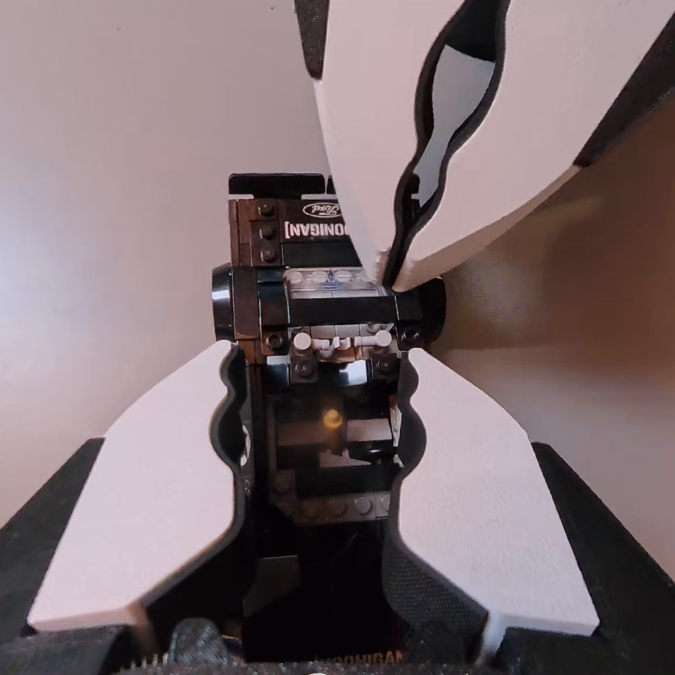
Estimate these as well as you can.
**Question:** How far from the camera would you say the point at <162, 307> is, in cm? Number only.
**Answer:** 17.0

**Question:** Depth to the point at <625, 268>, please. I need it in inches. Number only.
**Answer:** 8.0

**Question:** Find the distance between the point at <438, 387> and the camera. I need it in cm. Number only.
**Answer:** 10.8

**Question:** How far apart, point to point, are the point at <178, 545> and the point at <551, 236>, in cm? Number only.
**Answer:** 19.0

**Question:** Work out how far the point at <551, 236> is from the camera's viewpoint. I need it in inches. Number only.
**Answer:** 7.9

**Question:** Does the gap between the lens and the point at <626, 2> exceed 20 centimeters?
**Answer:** nope

